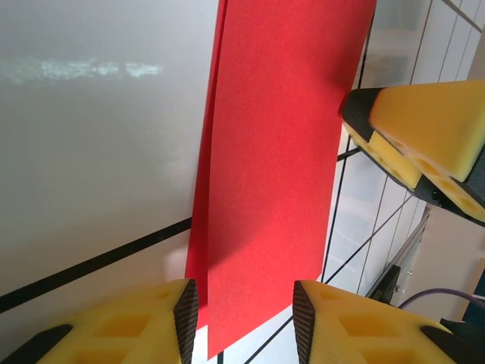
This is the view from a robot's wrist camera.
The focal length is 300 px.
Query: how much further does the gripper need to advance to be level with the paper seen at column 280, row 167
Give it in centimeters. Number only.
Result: 4.4
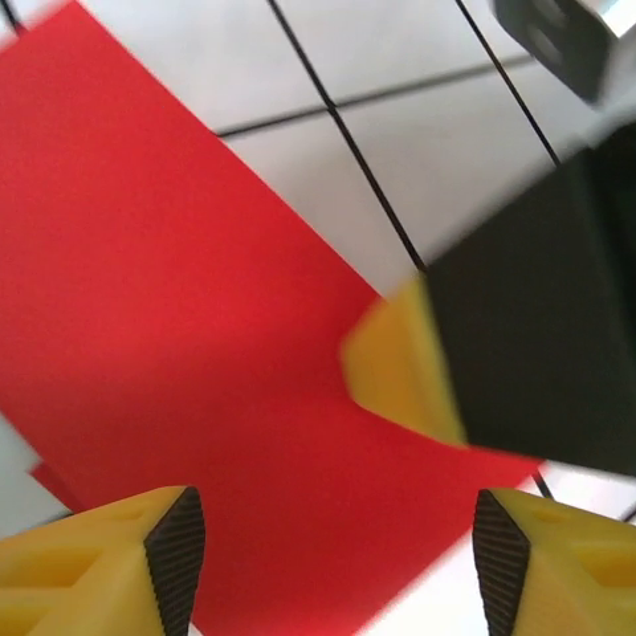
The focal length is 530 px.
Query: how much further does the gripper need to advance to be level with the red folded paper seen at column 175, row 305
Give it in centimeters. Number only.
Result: 8.6
